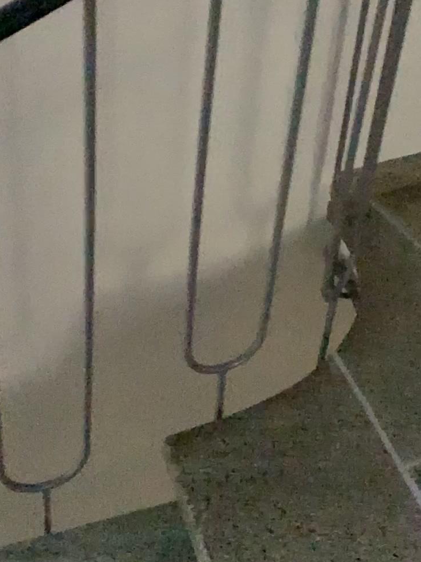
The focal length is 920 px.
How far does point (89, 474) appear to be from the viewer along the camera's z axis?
85.9 inches

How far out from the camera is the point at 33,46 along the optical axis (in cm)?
154

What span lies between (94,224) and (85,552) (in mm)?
555

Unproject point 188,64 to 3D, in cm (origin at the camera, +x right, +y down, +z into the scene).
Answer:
(-4, -40, 170)

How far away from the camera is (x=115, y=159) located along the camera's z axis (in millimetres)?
1735

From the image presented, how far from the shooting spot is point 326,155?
78.4 inches

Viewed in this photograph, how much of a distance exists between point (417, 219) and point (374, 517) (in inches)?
33.0

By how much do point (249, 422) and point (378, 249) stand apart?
0.59 metres

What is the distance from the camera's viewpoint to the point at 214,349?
2.22 m

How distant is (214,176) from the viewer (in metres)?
1.93

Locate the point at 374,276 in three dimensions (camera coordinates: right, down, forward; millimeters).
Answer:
(348, -10, 1943)

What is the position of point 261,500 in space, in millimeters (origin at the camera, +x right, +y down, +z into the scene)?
(82, 340, 1460)

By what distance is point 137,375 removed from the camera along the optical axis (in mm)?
2162

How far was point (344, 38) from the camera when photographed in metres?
1.84

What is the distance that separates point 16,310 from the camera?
188 centimetres
